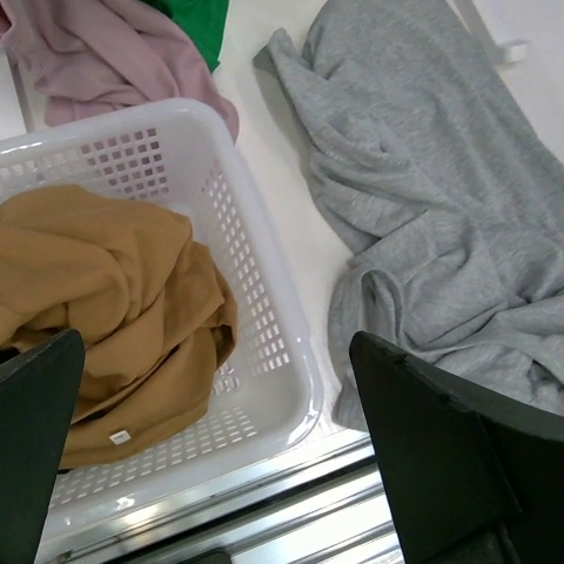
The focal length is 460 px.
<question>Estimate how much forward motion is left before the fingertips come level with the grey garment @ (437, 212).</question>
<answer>About 23.8 cm along the axis.</answer>
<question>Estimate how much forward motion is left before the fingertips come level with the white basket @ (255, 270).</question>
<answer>About 13.8 cm along the axis.</answer>
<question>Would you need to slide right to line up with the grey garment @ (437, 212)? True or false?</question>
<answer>true</answer>
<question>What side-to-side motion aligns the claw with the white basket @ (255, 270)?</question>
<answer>2.1 cm right or so.</answer>
